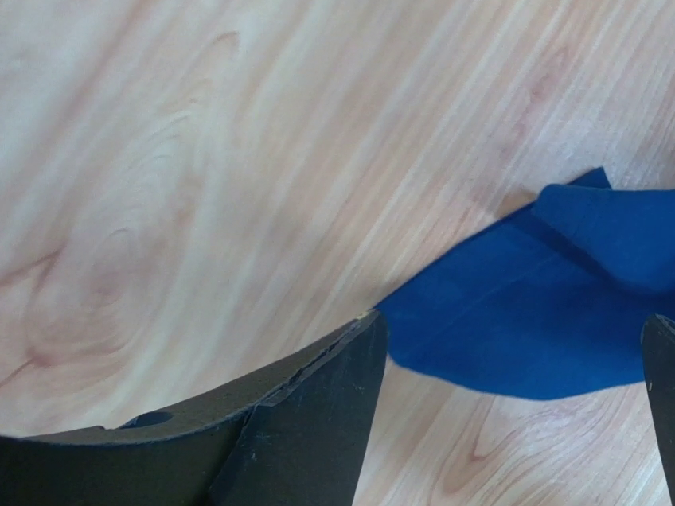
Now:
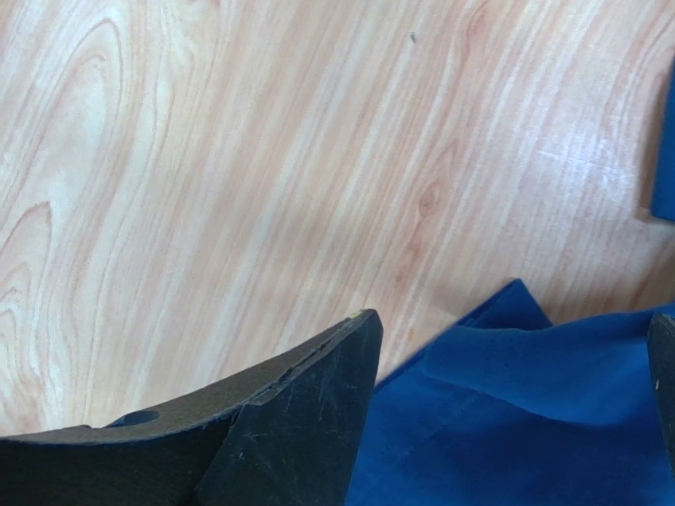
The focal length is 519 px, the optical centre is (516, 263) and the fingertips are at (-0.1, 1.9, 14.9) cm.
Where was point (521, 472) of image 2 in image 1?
[593, 313]
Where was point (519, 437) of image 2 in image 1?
[591, 292]
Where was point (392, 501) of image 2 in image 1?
[478, 328]
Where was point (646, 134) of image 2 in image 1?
out of view
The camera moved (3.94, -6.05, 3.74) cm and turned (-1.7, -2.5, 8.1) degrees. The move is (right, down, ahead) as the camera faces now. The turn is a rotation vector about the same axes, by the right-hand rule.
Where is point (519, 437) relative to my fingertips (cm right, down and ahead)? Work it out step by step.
Same point in image 1: (591, 292)
Lens distortion: small
Without the rotation = (591, 292) rotated by (1.7, 2.5, -8.1) degrees = (616, 264)
Parallax in y = 264 − 437 = -173 px
Pixels from centre = 264 − 263 = 1 px
Depth = (focal length × move down − pixels from centre × move ahead) ÷ parallax = (519 × (-6.05) − 1 × 3.74) ÷ (-173) = (-3139.95 − 3.74) ÷ (-173) = -3143.69 ÷ (-173) = 18.2 cm
Right of the camera = (x − centre x) × depth ÷ focal length = (519 − 516) × 18.2 ÷ 519 = 0.1 cm
Down from the camera = (y − centre y) × depth ÷ focal length = (437 − 263) × 18.2 ÷ 519 = 6.1 cm
From the fingertips = (right, down, depth) − fingertips = (0.1, 6.1, 18.2) − (-0.1, 1.9, 14.9) = (0.2, 4.2, 3.3) cm
Between the fingers? no
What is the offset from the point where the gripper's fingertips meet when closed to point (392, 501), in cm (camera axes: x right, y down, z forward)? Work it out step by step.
Same point in image 1: (478, 328)
Lens distortion: small
Without the rotation = (478, 328) rotated by (1.7, 2.5, -8.1) degrees = (509, 315)
Parallax in y = 315 − 501 = -186 px
Pixels from centre = 315 − 263 = 52 px
Depth = (focal length × move down − pixels from centre × move ahead) ÷ parallax = (519 × (-6.05) − 52 × 3.74) ÷ (-186) = (-3139.95 − 194.48) ÷ (-186) = -3334.43 ÷ (-186) = 17.9 cm
Right of the camera = (x − centre x) × depth ÷ focal length = (392 − 516) × 17.9 ÷ 519 = -4.3 cm
Down from the camera = (y − centre y) × depth ÷ focal length = (501 − 263) × 17.9 ÷ 519 = 8.2 cm
From the fingertips = (right, down, depth) − fingertips = (-4.3, 8.2, 17.9) − (-0.1, 1.9, 14.9) = (-4.2, 6.3, 3.0) cm
Between the fingers? no
